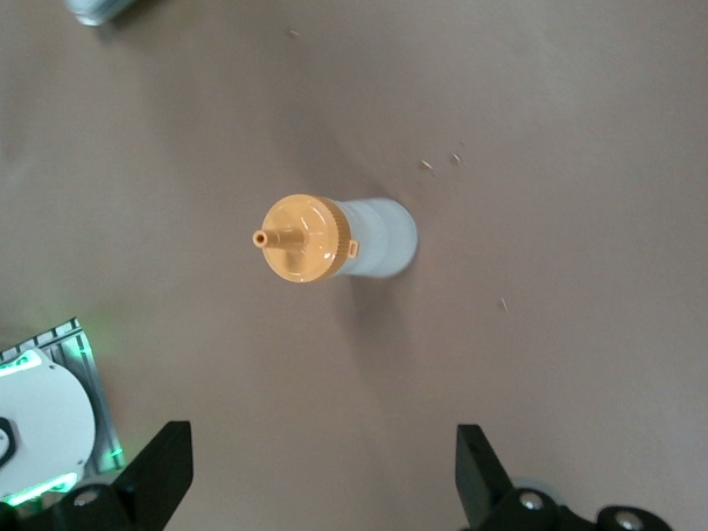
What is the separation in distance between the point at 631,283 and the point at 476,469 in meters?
0.29

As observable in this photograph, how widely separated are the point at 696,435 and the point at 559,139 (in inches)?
9.77

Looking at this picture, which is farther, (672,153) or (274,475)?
(274,475)

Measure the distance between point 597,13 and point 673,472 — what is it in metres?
0.36

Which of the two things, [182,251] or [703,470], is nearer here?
[703,470]

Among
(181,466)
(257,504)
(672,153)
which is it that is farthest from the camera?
(257,504)

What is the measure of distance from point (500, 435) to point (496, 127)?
0.26 m

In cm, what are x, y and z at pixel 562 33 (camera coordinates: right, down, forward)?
(16.5, -18.3, 35.3)

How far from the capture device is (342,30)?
0.42 m

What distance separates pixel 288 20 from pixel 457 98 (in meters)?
0.19

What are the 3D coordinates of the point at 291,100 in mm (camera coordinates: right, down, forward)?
(-62, -162, 444)

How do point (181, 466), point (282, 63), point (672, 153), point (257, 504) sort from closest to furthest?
point (181, 466) → point (672, 153) → point (282, 63) → point (257, 504)

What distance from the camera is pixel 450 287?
15.57 inches

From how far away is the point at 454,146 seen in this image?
15.29 inches

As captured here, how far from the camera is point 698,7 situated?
0.32m

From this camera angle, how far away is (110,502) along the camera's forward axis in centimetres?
10.6

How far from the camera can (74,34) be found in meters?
0.55

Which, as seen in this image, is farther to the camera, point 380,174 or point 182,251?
point 182,251

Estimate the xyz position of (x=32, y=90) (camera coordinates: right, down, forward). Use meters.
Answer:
(-0.414, -0.225, 0.580)

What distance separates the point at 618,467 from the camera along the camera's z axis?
0.35 meters

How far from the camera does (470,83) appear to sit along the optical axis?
1.251 ft

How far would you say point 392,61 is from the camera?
40.5 cm

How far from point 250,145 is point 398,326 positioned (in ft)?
0.78
